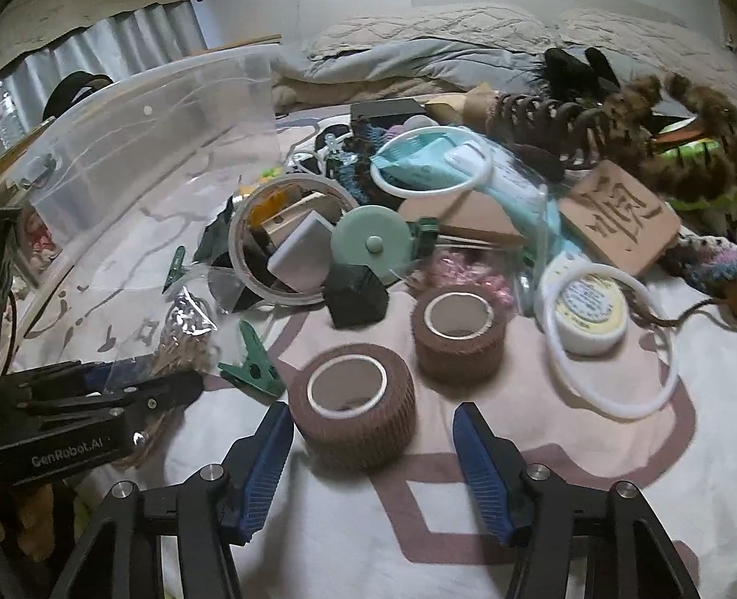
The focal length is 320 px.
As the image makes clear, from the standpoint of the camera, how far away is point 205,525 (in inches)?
2.01

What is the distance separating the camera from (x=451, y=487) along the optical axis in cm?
9.7

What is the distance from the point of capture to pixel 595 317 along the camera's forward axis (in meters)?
0.125

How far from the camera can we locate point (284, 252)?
197mm

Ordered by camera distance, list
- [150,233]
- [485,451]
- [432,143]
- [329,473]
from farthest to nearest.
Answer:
[150,233]
[432,143]
[329,473]
[485,451]

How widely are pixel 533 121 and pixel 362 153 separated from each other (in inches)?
4.90

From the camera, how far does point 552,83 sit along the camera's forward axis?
0.260 metres

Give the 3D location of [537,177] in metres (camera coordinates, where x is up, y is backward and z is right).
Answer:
(0.090, -0.201, 0.121)

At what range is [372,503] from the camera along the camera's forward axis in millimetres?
97

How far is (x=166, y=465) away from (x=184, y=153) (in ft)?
2.085

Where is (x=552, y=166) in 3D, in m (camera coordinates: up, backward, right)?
(0.095, -0.187, 0.126)

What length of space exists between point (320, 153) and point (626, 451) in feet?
1.092

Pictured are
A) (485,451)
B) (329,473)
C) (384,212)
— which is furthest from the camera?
(384,212)

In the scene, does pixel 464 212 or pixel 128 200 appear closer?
pixel 464 212

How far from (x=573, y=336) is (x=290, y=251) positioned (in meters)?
0.164

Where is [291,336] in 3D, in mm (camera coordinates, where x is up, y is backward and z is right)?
(-21, -180, -44)

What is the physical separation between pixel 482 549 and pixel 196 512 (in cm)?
8.6

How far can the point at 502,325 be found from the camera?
0.407ft

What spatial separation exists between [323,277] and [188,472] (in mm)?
140

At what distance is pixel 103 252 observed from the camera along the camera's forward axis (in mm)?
370

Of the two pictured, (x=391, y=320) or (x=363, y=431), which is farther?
(x=391, y=320)

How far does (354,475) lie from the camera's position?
107mm

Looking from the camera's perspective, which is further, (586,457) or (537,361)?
(537,361)
